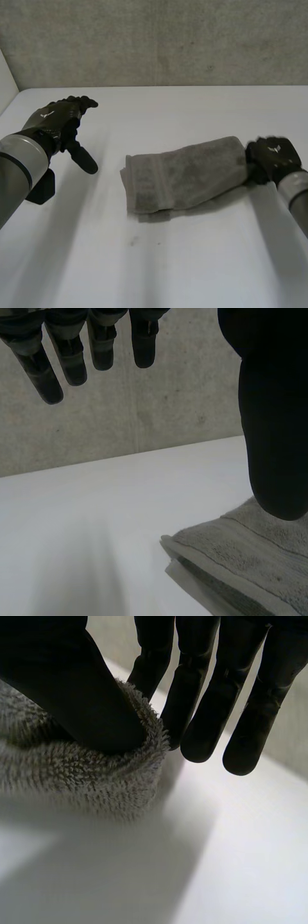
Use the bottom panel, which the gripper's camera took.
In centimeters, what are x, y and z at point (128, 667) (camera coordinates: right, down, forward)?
(-7.0, -27.5, 67.8)

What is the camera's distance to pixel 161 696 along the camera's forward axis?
63.5 centimetres

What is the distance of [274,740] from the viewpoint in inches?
22.77

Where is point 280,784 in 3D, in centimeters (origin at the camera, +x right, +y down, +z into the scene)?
(24.8, 2.8, 48.8)

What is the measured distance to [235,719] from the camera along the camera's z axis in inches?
23.64

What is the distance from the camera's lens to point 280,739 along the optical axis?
572mm

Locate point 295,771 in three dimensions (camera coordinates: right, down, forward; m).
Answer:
(0.330, 0.002, 0.578)

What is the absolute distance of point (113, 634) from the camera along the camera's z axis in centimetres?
67.0

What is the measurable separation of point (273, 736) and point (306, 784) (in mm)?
129

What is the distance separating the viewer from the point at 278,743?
0.58 m

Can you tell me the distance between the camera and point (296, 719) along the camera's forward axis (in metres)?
0.55

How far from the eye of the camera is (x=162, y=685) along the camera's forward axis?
2.145 ft

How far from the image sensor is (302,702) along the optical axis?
535 mm
